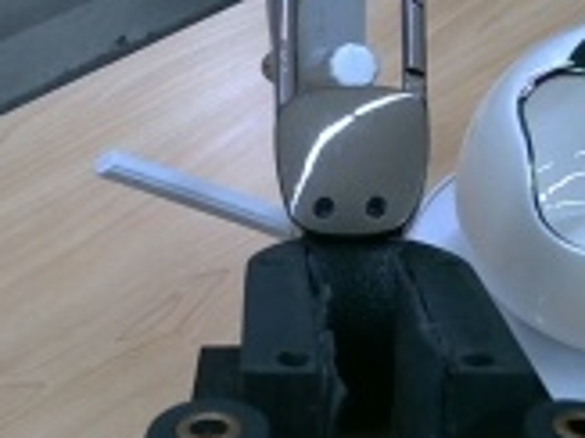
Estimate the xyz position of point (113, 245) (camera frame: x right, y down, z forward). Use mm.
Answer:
(-90, 14, 387)

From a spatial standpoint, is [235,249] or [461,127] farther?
[461,127]

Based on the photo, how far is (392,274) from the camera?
0.335 ft

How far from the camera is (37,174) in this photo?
42.7cm

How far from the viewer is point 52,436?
314 millimetres

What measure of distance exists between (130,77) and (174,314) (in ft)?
0.62

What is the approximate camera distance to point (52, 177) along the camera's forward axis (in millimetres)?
425

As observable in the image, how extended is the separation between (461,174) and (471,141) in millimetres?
14

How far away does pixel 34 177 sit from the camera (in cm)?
42.5

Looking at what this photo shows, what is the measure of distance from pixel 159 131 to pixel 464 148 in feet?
0.67

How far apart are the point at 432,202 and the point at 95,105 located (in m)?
0.21

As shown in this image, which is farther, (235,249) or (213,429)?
(235,249)

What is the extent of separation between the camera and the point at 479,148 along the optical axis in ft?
0.96

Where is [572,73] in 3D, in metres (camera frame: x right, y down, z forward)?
(0.099, -0.051, 0.280)

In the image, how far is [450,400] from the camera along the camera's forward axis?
7.8 centimetres

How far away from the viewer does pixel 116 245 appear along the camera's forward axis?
15.25 inches

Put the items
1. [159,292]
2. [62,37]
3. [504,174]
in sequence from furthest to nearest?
[62,37]
[159,292]
[504,174]

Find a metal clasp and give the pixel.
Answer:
[346, 102]
